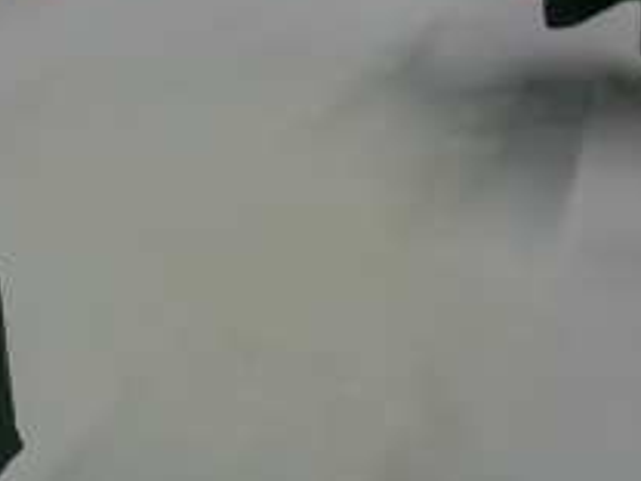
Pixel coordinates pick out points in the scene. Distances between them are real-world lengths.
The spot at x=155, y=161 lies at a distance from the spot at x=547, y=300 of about 19.9 cm.
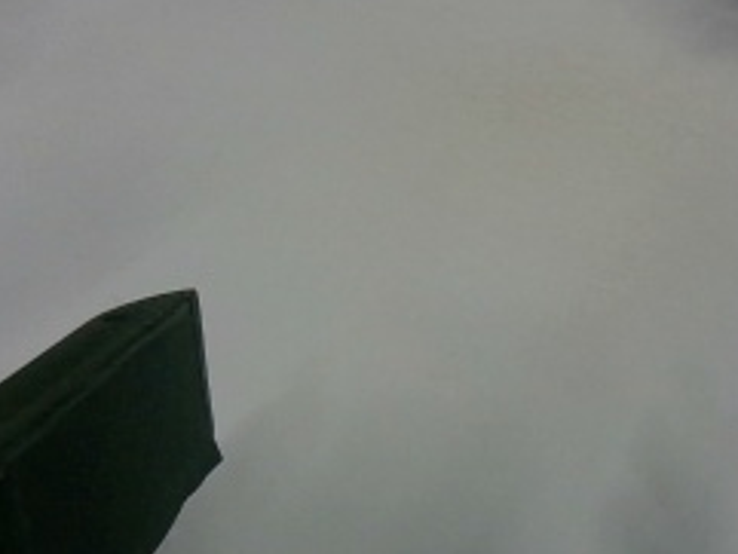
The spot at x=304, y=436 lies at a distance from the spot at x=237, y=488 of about 1.9 cm.
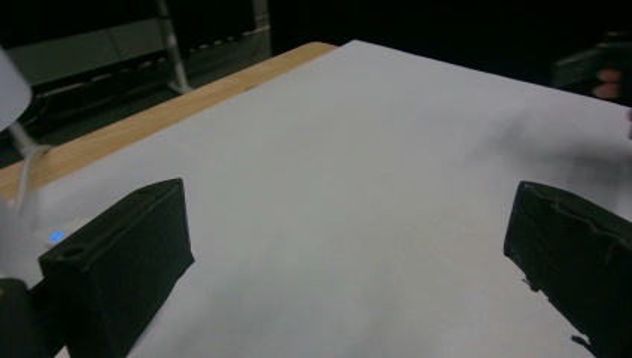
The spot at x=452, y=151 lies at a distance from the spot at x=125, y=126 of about 40.8 cm.
